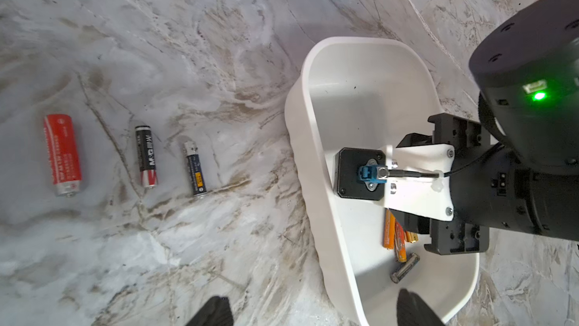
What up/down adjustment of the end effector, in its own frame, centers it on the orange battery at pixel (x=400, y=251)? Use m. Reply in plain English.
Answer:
The up/down offset of the orange battery at pixel (x=400, y=251) from the tool axis, in gripper coordinates, is 0.132m down.
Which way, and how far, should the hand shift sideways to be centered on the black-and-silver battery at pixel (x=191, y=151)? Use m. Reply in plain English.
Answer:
The left/right displacement of the black-and-silver battery at pixel (x=191, y=151) relative to the tool tip is 0.095m to the left.
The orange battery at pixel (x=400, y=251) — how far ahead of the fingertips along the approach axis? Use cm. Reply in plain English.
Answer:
For the fingertips to be even with the orange battery at pixel (x=400, y=251), the arm must advance 15.5cm.
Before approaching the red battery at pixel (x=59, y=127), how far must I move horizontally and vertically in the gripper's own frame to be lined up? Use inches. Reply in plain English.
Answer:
To center the red battery at pixel (x=59, y=127) on the tool axis, the gripper moves 6.3in to the left and 1.1in up.
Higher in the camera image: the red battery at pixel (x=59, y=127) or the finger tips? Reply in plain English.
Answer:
The red battery at pixel (x=59, y=127) is higher in the camera image.
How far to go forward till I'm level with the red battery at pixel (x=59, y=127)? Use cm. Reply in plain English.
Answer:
The along-axis distance from the fingertips to the red battery at pixel (x=59, y=127) works out to 9.5cm.
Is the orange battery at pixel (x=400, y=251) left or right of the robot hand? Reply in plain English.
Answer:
The orange battery at pixel (x=400, y=251) is positioned to the gripper's right.
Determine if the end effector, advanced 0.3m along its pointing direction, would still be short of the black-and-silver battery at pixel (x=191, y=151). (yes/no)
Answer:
no
